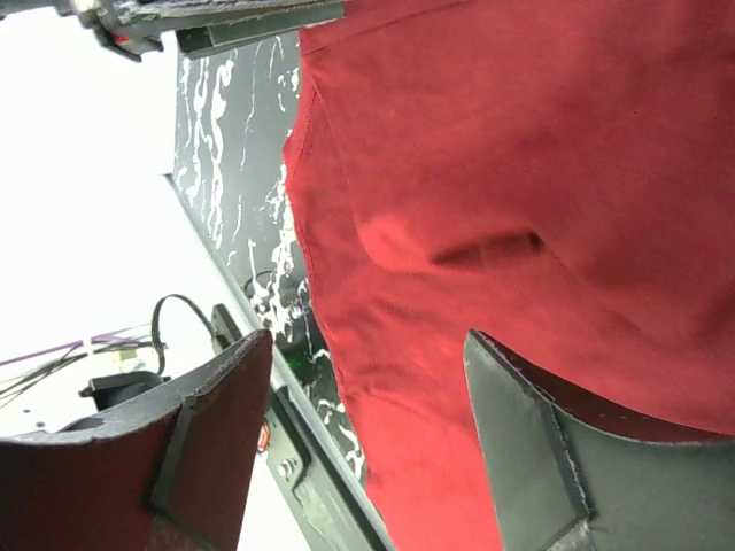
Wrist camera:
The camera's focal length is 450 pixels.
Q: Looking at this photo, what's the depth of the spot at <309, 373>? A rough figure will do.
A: 14 inches
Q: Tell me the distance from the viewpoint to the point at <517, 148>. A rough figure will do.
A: 6 inches
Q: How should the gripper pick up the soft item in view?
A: It should pinch a raised fold of the fabric gently and lift slowly to avoid snagging it.
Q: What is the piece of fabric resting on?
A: On the dark, white-marbled surface.
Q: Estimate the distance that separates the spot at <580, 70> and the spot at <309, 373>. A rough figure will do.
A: 11 inches
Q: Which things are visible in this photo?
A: A red cloth, a dark surface with white marbling, gripper fingers, some cables and part of other mechanical equipment are visible.
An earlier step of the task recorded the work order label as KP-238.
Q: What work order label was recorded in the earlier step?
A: KP-238
